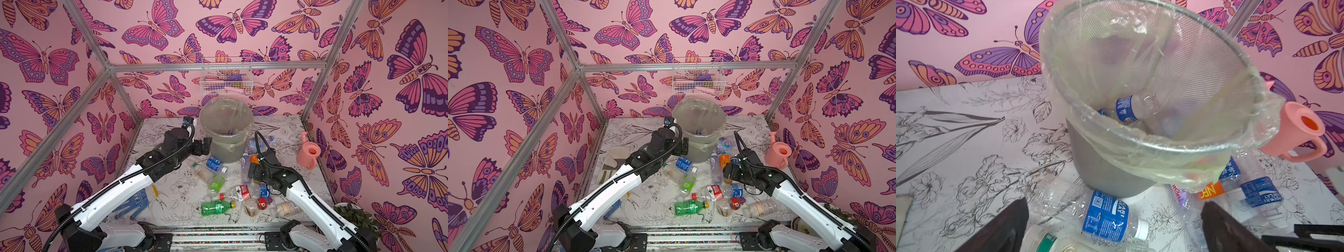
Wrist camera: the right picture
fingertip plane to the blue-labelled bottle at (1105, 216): 0.133 m.
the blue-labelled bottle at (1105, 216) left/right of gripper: Left.
